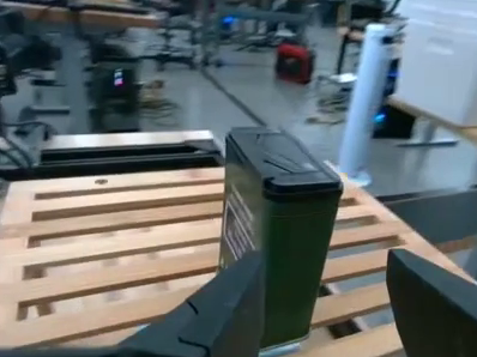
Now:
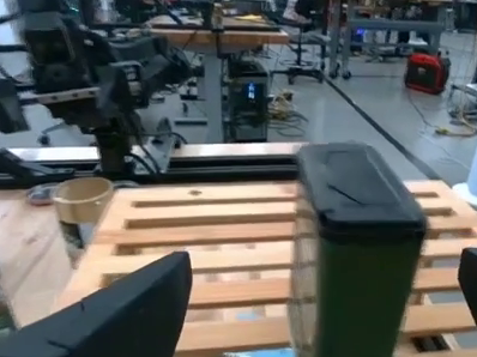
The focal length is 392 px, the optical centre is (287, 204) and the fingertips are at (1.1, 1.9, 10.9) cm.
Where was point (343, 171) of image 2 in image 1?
[272, 149]
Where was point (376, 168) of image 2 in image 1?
[296, 146]
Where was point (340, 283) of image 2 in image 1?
[282, 237]
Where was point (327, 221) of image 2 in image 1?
[271, 185]
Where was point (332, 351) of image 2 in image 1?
[274, 296]
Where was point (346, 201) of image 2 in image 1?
[281, 171]
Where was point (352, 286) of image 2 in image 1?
[291, 239]
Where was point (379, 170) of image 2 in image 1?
[298, 148]
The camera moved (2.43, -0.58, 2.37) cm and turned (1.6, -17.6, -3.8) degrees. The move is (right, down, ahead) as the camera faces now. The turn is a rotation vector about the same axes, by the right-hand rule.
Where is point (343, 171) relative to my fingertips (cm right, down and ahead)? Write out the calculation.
Same point in image 1: (272, 149)
Lens distortion: small
Corrected for the turn = (272, 149) rotated by (-1.6, 17.6, 3.8) degrees = (398, 162)
Parallax in x = 398 - 343 = 55 px
Pixels from centre = 398 - 287 = 111 px
Depth = (focal length · move right - pixels from centre · move ahead) / parallax = (392 · 2.43 - 111 · 2.37) / 55 = (952.56 - 263.07) / 55 = 689.49 / 55 = 12.5 cm
Right of the camera = (x - centre x) · depth / focal length = (343 - 287) · 12.5 / 392 = 1.8 cm
Down from the camera = (y - centre y) · depth / focal length = (171 - 204) · 12.5 / 392 = -1.1 cm
From the fingertips = (right, down, depth) - fingertips = (1.8, -1.1, 12.5) - (1.1, 1.9, 10.9) = (0.7, -3.0, 1.6) cm
If I closed now, would that point be between the fingertips? no
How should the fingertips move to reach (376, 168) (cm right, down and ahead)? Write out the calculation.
Same point in image 1: (296, 146)
Lens distortion: small
Corrected for the turn = (296, 146) rotated by (-1.6, 17.6, 3.8) degrees = (425, 159)
Parallax in x = 425 - 376 = 49 px
Pixels from centre = 425 - 287 = 138 px
Depth = (focal length · move right - pixels from centre · move ahead) / parallax = (392 · 2.43 - 138 · 2.37) / 49 = (952.56 - 327.06) / 49 = 625.5 / 49 = 12.8 cm
Right of the camera = (x - centre x) · depth / focal length = (376 - 287) · 12.8 / 392 = 2.9 cm
Down from the camera = (y - centre y) · depth / focal length = (168 - 204) · 12.8 / 392 = -1.2 cm
From the fingertips = (right, down, depth) - fingertips = (2.9, -1.2, 12.8) - (1.1, 1.9, 10.9) = (1.8, -3.1, 1.9) cm
If I closed now, would that point be between the fingertips? no
